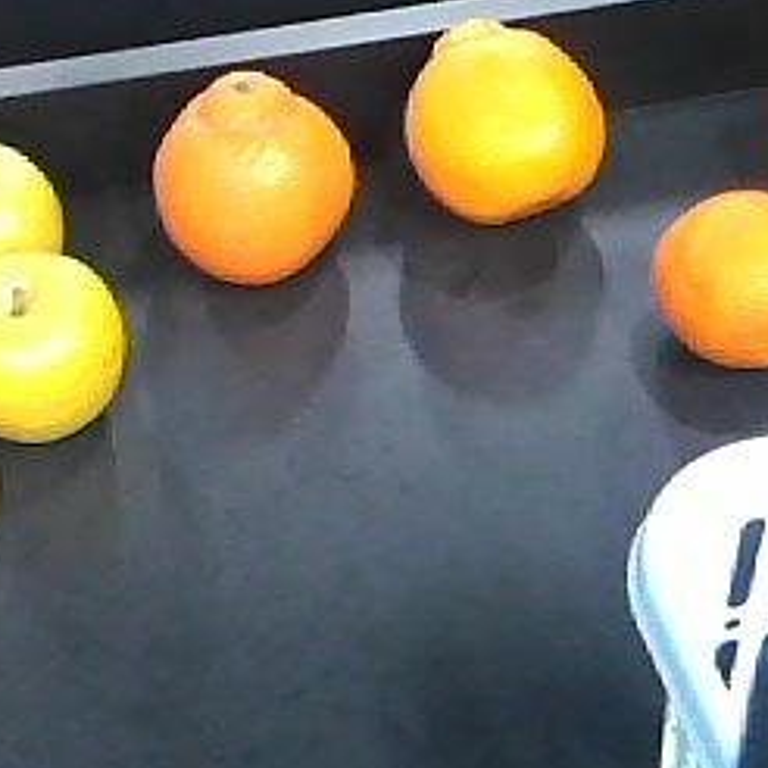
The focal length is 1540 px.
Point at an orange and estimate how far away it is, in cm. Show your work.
Location: (504, 113)
Edges: (431, 55), (572, 196)
Apparent span = √((572 - 431)² + (196 - 55)²) = 199 px
Real span ≈ 9.2 cm
Depth = focal length × real span / apparent span = 1540 × 9.2 / 199 = 71.2 cm
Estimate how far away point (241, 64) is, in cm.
74.2
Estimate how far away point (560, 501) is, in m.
0.639
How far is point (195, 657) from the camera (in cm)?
59.8
